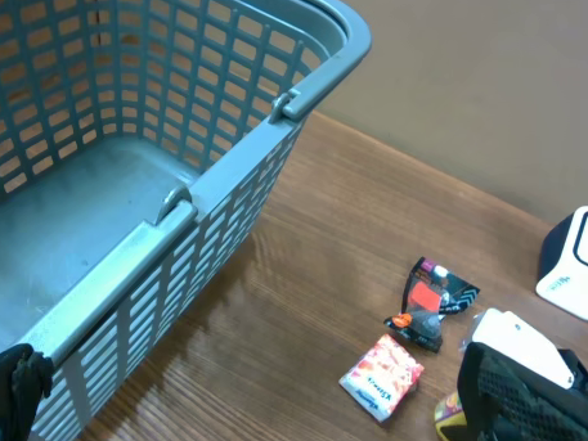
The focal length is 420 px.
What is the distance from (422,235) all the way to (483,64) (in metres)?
0.25

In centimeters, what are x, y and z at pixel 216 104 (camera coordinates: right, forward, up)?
(-8.5, 44.9, 12.7)

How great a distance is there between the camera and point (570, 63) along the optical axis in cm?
56.9

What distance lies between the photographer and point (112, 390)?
31.6 cm

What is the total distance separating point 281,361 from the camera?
43.3 centimetres

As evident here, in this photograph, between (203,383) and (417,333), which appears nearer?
(203,383)

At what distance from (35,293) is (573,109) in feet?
2.30

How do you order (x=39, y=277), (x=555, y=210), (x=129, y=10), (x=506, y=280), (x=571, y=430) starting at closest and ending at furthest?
(x=571, y=430)
(x=39, y=277)
(x=129, y=10)
(x=506, y=280)
(x=555, y=210)

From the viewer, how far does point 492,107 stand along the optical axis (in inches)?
25.23

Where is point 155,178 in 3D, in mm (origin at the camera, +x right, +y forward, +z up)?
(-174, 508, 53)

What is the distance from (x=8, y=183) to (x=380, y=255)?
0.46 m

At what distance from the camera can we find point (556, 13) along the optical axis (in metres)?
0.54

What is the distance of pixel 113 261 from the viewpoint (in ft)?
0.47

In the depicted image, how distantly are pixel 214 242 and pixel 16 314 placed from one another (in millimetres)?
220

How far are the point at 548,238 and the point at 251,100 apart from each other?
0.49 meters

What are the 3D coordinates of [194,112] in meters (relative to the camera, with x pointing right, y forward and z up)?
(-0.117, 0.480, 0.127)

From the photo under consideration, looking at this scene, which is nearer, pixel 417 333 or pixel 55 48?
pixel 55 48

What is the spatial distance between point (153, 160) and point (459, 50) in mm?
450

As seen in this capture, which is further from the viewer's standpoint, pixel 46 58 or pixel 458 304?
pixel 458 304

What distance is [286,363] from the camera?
43.4 centimetres

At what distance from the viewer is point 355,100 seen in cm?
71.4

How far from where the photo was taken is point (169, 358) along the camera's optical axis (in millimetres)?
402

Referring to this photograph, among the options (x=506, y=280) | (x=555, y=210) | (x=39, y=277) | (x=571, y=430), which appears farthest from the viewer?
(x=555, y=210)
